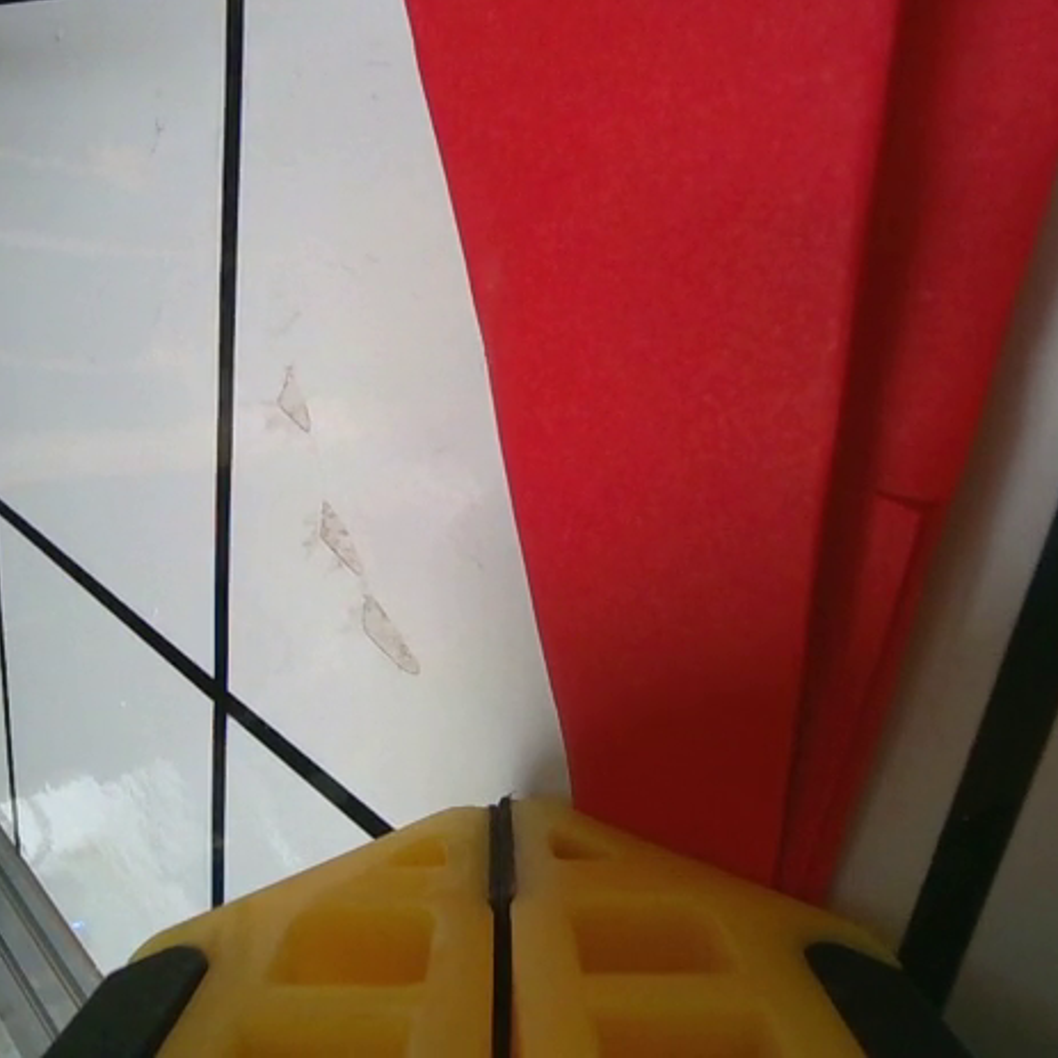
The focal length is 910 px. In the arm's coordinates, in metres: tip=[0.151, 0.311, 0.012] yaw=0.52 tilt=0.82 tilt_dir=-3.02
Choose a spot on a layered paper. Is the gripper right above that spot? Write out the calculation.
Layered paper: at (714, 305)
Where the gripper would land: (530, 837)
Gap right in the image ≈ 0.025 m
Gap up in the image ≈ 0.054 m
Image right, in the arm's axes = (cos(yaw), sin(yaw)) = (cos(0.52), sin(0.52)) = (0.868, 0.497)
Image up, in the arm's axes = (-sin(yaw), cos(yaw)) = (-0.497, 0.868)
Move = gap right × image right + gap up × image up = 0.025 × (0.868, 0.497) + 0.054 × (-0.497, 0.868) = (-0.005, 0.059) m
New position = tip + move = (0.151, 0.311) + (-0.005, 0.059) = (0.146, 0.370) m
Length of the move = √((-0.005)² + 0.059²) = 0.059 m
Lined up (within 0.02 m)? 0.059 ≥ 0.02, so no
